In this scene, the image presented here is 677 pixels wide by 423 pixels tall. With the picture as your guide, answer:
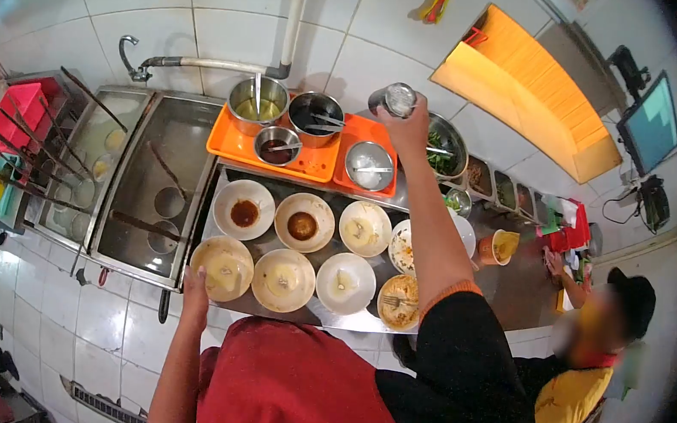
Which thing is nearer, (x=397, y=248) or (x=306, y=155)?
(x=306, y=155)

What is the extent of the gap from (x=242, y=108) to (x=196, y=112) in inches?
16.95

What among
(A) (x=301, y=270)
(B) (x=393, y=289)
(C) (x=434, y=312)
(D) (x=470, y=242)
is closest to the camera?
(C) (x=434, y=312)

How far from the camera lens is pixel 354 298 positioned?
707mm

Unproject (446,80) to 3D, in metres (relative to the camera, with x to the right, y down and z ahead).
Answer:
(0.322, -0.377, 0.654)

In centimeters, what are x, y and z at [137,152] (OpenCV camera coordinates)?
(-62.8, -19.0, 64.0)

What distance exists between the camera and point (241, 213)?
667 millimetres

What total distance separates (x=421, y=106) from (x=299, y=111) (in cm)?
40.0

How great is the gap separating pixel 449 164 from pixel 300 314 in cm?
61.0

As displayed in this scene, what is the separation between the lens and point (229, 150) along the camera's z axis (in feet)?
2.09

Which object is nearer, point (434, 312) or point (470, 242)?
point (434, 312)

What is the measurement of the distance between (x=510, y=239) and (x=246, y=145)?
97.0cm

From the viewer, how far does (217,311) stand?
126.3cm

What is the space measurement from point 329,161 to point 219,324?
3.931 feet

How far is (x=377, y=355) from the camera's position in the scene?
5.026 ft

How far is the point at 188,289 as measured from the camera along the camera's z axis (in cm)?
45.3

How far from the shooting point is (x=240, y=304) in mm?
614

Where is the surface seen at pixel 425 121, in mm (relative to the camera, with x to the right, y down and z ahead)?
(172, -172, 470)

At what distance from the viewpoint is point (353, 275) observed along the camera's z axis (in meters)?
0.70

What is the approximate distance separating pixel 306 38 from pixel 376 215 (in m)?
0.53

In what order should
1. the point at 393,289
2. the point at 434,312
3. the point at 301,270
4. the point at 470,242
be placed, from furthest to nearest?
the point at 470,242 > the point at 393,289 > the point at 301,270 > the point at 434,312

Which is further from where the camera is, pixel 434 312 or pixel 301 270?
pixel 301 270

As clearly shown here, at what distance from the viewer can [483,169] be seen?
956 millimetres
